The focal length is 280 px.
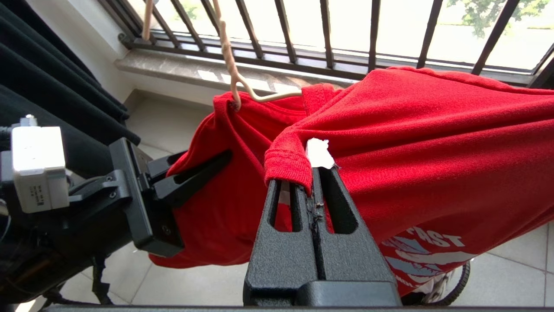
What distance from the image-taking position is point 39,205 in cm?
18.5

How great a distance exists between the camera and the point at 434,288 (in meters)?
0.565

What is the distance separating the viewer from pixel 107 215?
22.3 cm

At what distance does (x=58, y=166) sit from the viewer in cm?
17.7

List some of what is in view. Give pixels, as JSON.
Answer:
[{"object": "white label", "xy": [318, 152]}]
